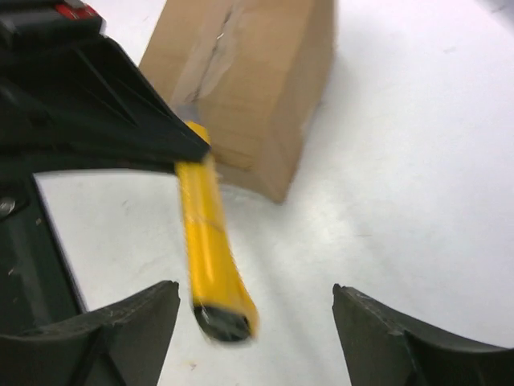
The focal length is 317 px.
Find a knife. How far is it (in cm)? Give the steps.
Pixel: (207, 250)
Opposite edges: (182, 161), (233, 341)
Size in pixels = sqrt((233 - 182)^2 + (341 - 161)^2) = 187 px
Real size ≈ 8.6 cm
Depth = focal length * real size / size in pixels = 317 * 8.6 / 187 = 14.6 cm
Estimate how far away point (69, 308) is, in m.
0.446
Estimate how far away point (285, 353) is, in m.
0.369
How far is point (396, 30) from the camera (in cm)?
42.8
